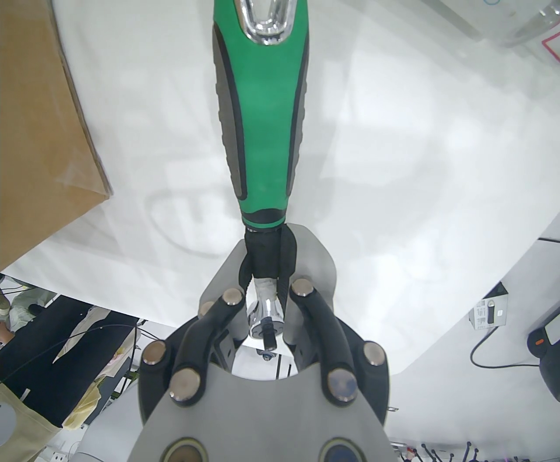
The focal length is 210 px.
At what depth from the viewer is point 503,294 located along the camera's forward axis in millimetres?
743

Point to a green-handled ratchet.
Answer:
(260, 109)

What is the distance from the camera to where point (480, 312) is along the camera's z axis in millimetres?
787

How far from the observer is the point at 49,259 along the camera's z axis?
0.281 meters
